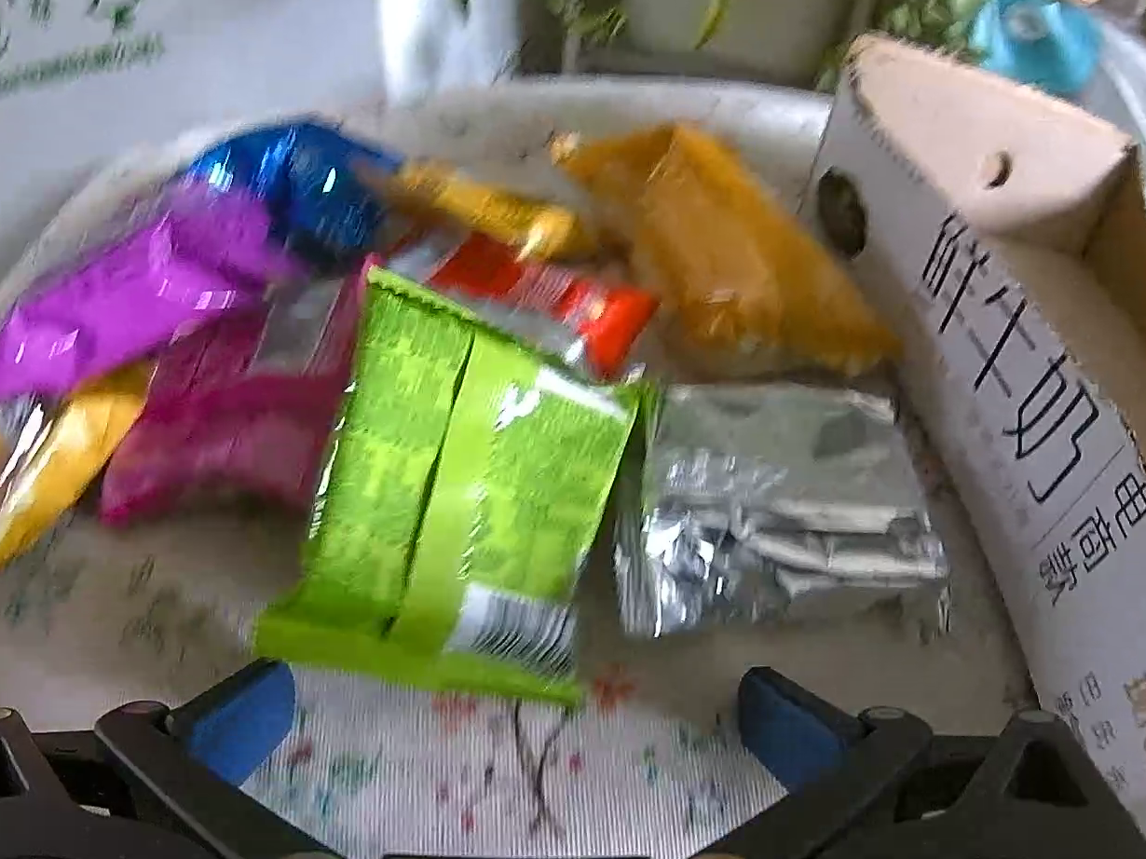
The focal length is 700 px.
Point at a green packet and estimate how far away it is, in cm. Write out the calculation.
Location: (470, 466)
Endpoints: (410, 684), (521, 342)
Span in the image = sqrt((521 - 410)^2 + (684 - 342)^2) = 360 px
Actual span: about 7.2 cm
Depth = focal length * actual span / span in the image = 700 * 7.2 / 360 = 14.0 cm
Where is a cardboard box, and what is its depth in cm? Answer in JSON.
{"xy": [1097, 394], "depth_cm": 11.4}
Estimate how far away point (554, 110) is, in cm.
33.5
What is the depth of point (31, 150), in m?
0.39
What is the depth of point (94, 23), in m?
0.30
